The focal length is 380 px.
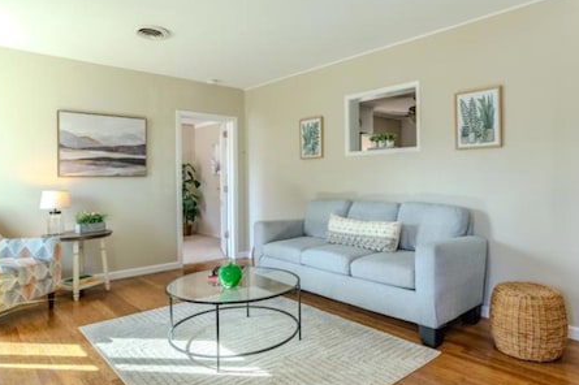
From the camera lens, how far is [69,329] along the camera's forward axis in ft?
10.1

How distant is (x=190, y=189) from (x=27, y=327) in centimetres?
481

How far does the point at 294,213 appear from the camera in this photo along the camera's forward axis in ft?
16.0

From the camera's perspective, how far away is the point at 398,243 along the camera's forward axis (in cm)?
326

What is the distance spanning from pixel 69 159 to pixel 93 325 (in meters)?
1.96

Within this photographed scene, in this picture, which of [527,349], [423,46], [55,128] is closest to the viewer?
[527,349]

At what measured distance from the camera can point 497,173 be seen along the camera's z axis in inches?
113

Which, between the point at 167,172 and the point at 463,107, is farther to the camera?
the point at 167,172

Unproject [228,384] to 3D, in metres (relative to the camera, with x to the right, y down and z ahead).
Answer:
(-0.33, 1.06, 2.18)

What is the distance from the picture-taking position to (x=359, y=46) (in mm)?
3692

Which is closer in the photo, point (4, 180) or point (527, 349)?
point (527, 349)

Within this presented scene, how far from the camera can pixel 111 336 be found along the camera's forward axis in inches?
115

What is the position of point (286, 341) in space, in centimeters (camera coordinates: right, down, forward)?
(-1, 103, 268)

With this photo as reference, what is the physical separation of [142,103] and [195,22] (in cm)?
182

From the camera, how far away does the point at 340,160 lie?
4.25 meters

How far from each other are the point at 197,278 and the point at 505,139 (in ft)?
8.52

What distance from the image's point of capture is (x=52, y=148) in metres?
4.19

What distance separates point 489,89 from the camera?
2897 mm

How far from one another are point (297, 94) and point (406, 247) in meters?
2.44

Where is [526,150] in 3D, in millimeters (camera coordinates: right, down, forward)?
(1770, -316, 2725)

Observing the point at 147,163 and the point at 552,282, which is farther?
the point at 147,163

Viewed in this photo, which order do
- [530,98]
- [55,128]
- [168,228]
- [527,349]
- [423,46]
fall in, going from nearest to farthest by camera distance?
[527,349]
[530,98]
[423,46]
[55,128]
[168,228]

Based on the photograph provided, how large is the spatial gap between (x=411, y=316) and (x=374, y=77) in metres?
2.35
